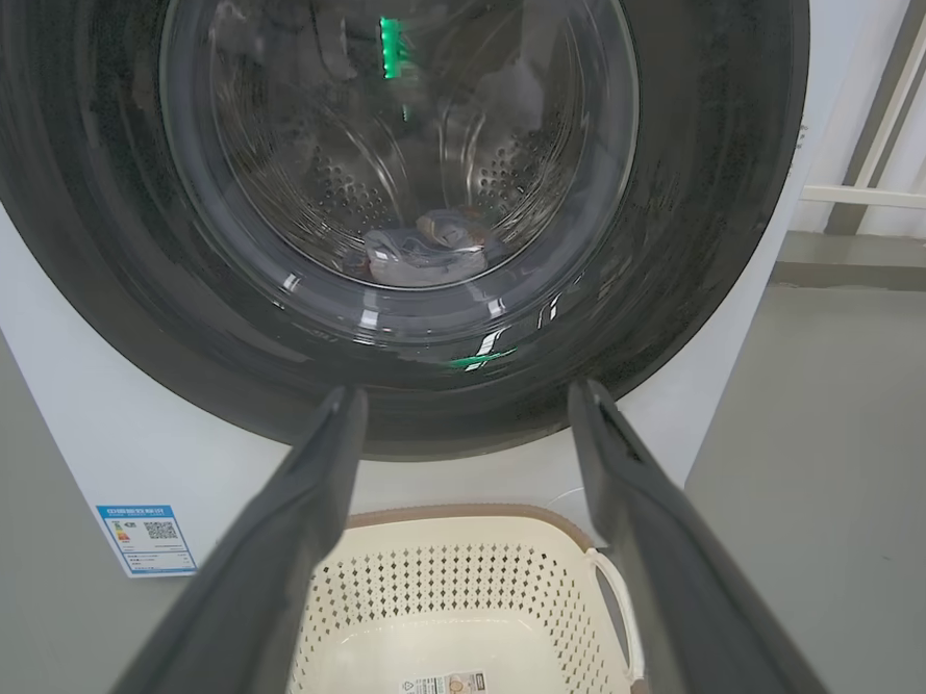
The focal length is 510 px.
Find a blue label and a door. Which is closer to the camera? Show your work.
Blue label: pixel (145, 539), depth ≈ 47.4 cm
Door: pixel (58, 205), depth ≈ 28.0 cm
Compare the depths: 28.0 < 47.4
Closer: door
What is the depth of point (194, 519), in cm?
46.6
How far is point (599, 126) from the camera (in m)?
0.336
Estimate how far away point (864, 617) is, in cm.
53.4
